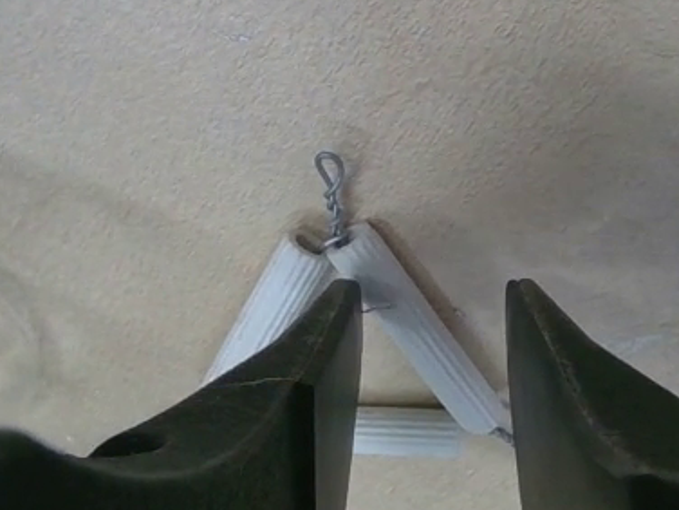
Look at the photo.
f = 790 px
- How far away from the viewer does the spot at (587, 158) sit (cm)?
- Depth: 14.2 centimeters.
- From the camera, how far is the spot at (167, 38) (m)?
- Its depth is about 0.143 meters.
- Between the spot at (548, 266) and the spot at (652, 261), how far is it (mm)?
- It's about 21 millimeters.
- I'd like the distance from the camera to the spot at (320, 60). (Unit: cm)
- About 14.0 centimeters from the camera.
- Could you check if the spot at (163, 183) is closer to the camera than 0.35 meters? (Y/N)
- Y
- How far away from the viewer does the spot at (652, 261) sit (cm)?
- It's about 15.1 centimeters away.
